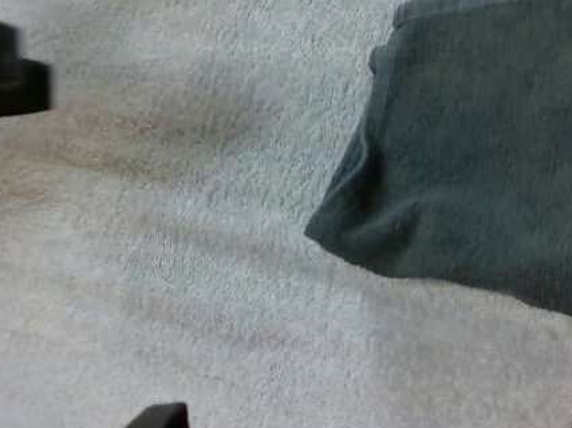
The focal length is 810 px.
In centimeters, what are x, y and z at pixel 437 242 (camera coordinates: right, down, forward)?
(7.1, 1.3, 37.7)

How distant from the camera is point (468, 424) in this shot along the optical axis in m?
0.350

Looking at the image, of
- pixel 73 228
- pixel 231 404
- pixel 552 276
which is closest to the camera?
pixel 552 276

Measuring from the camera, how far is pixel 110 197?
523 mm

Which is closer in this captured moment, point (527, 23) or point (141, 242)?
point (527, 23)

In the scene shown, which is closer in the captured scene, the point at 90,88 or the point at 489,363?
the point at 489,363

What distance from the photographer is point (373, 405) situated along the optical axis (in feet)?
1.242

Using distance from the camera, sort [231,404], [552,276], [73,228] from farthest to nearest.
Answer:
[73,228], [231,404], [552,276]

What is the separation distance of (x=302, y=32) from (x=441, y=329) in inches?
7.68

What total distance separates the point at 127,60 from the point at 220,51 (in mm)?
80

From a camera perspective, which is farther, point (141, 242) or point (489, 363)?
point (141, 242)

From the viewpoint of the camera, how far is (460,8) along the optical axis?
394 millimetres

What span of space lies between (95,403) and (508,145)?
0.919 feet

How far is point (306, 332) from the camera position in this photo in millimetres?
411

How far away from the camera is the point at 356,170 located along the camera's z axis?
15.75 inches

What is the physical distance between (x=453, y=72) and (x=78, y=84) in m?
0.291

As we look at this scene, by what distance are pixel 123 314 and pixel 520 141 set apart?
255 millimetres

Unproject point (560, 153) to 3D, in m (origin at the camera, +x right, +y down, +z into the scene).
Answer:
(0.120, -0.027, 0.353)

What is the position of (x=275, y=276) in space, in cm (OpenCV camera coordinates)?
(-0.6, 3.3, 43.1)

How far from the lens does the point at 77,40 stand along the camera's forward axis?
0.587 metres

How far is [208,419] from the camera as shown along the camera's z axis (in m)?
0.433

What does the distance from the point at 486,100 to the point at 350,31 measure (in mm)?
104

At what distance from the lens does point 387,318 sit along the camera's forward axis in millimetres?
386
